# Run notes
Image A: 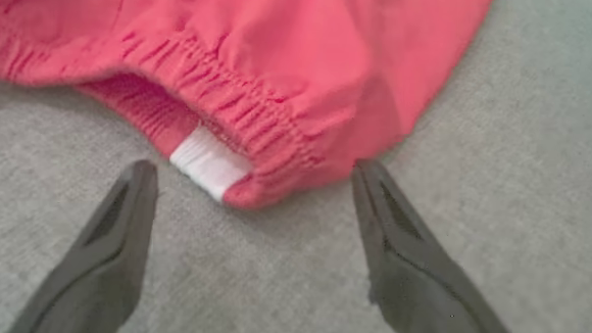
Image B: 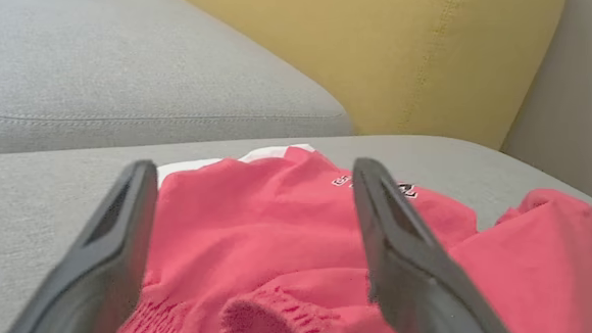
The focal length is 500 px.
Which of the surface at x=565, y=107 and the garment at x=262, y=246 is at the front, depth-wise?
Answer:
the garment at x=262, y=246
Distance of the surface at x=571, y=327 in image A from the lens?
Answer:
130 millimetres
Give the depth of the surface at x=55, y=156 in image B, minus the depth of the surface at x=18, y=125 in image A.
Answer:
225 millimetres
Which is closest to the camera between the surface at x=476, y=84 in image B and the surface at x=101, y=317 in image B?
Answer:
the surface at x=101, y=317 in image B
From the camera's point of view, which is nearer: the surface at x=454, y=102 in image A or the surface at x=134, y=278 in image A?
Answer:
the surface at x=134, y=278 in image A
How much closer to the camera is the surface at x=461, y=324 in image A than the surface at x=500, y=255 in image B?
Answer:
233 millimetres
